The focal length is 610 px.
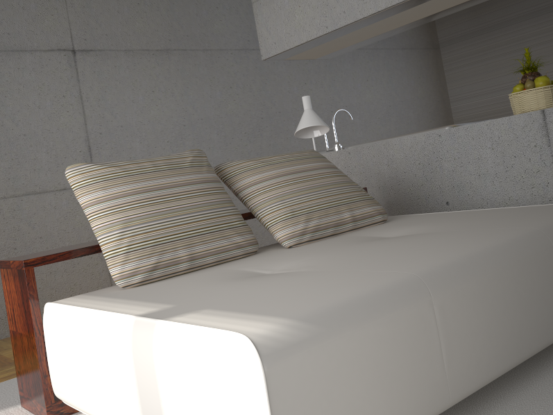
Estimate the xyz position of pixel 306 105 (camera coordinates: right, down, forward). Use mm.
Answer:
(207, -705, 4213)

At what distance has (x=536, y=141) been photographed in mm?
3728

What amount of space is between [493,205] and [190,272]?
2.17 meters

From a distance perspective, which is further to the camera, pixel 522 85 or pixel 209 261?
pixel 522 85

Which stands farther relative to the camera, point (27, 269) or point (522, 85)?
point (522, 85)

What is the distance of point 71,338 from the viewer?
8.03ft

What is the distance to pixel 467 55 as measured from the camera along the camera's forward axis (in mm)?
8488

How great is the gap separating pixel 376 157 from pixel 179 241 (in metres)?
2.30

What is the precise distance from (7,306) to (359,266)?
70.4 inches

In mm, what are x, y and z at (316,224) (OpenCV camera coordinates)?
(206, 87, 3224)

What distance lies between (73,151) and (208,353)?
4.08 metres

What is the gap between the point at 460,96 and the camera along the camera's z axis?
869 cm

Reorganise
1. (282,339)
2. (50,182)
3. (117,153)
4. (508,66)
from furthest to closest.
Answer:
(508,66) > (117,153) > (50,182) > (282,339)

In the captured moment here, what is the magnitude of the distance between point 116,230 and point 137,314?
2.55 ft

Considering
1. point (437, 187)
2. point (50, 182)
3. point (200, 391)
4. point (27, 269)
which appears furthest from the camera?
point (50, 182)

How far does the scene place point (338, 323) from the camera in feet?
5.55

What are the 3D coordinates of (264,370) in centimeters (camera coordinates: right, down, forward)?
(-3, 39, 151)

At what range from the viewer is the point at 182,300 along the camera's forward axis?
2185 mm

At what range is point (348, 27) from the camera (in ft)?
15.7

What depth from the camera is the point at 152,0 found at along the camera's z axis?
5891mm

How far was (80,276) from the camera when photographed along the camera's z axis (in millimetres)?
5298

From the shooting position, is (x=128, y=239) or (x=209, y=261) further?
(x=209, y=261)

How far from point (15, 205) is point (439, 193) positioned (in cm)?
334
